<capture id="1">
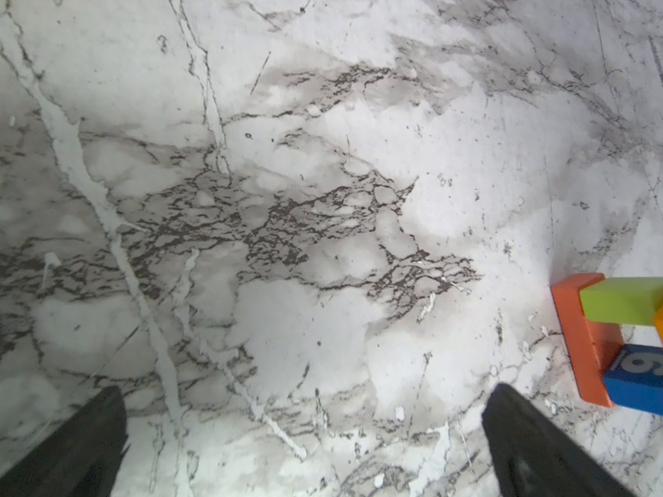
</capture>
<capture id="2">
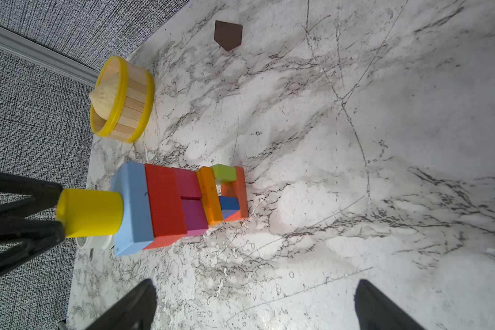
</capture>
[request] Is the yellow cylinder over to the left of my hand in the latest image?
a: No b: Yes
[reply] b
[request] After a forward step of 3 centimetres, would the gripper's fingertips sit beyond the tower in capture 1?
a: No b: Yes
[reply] a
